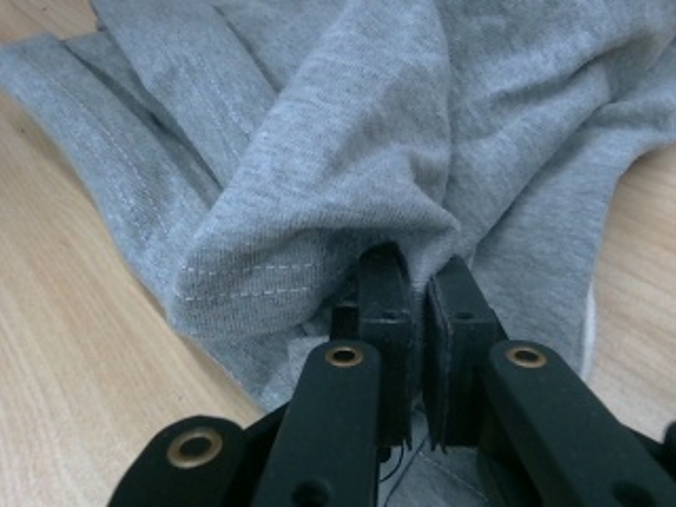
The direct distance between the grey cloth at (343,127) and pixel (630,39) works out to 8.6 cm.
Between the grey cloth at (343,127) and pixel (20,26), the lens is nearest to the grey cloth at (343,127).
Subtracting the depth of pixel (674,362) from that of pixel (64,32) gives 11.5 cm.
